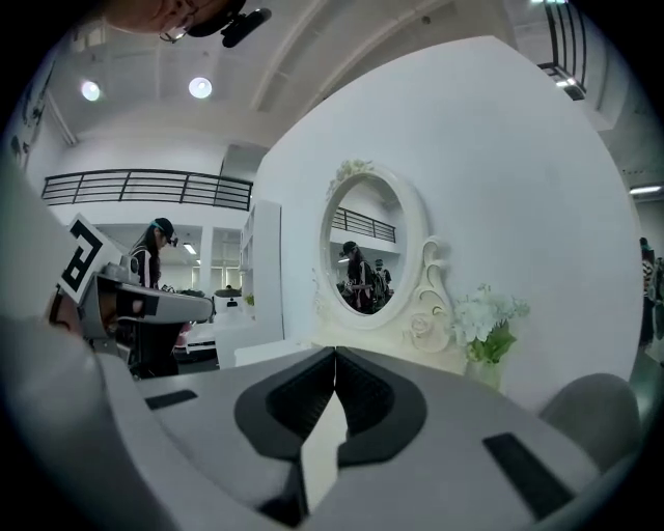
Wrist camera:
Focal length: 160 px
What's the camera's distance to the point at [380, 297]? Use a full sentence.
From where the picture was taken, the point at [380, 297] is about 562 mm away.
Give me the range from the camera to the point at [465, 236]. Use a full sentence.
The point at [465, 236] has a depth from the camera of 341 mm.
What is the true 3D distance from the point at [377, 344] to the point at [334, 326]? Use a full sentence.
A string stretched from the point at [377, 344] to the point at [334, 326] would measure 249 mm.
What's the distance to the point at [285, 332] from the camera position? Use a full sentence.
The estimated depth of the point at [285, 332] from the camera is 1295 mm.
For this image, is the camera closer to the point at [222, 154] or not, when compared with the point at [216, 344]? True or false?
False
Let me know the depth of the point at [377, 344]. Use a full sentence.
In camera coordinates, the point at [377, 344] has a depth of 514 mm.
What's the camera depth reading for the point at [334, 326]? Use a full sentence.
The photo places the point at [334, 326] at a depth of 713 mm.
